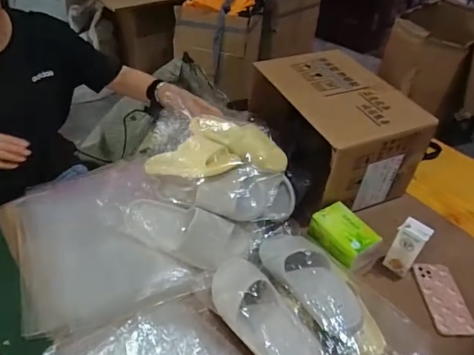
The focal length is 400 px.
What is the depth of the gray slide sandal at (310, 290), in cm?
76.4
